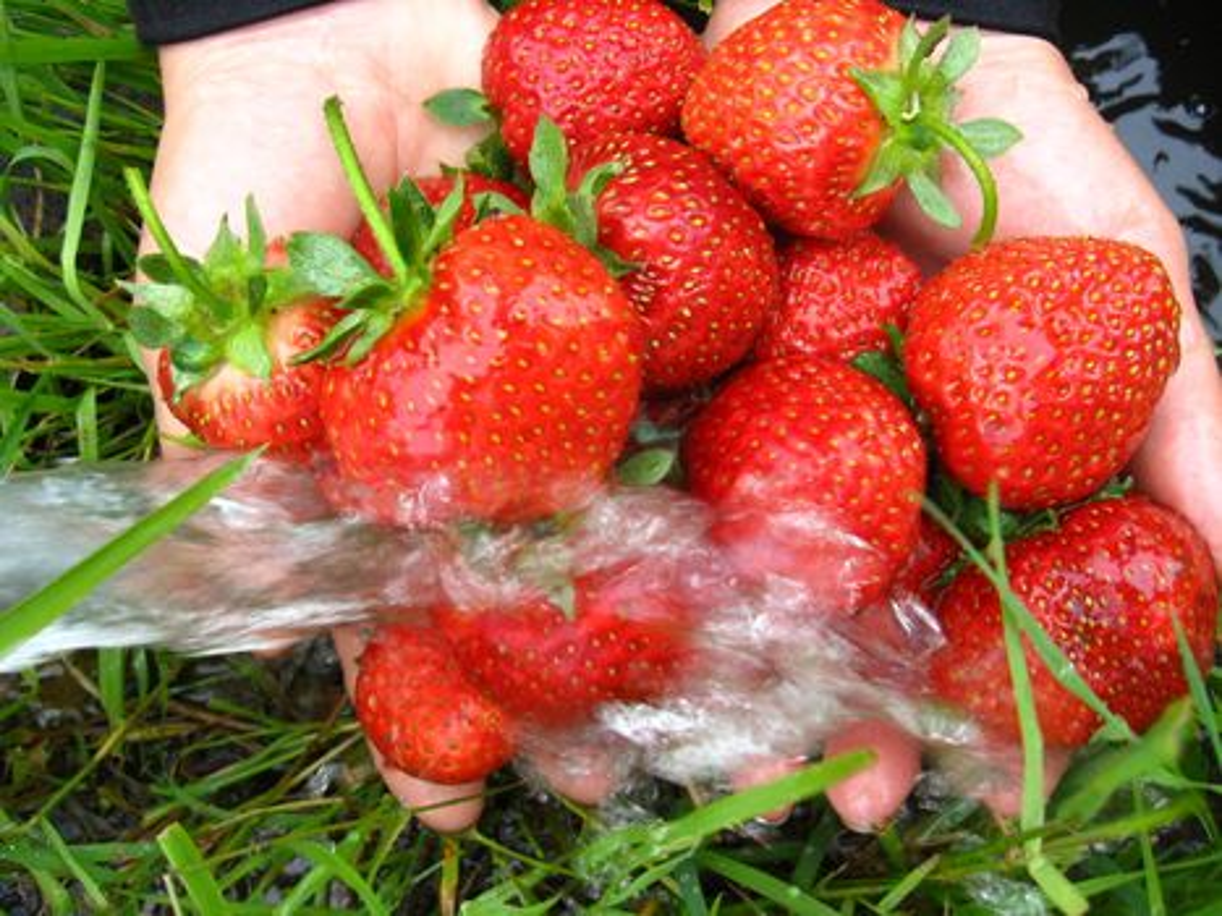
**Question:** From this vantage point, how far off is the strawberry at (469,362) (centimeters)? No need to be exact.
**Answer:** About 34 cm.

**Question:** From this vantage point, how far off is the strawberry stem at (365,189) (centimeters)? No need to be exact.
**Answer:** About 34 cm.

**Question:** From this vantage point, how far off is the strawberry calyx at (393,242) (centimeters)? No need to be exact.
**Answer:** About 34 cm.

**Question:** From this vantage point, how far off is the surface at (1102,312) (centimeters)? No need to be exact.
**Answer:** About 37 cm.

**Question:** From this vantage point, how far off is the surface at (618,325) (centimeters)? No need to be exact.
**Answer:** About 35 cm.

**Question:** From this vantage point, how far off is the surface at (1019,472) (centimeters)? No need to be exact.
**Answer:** About 38 cm.

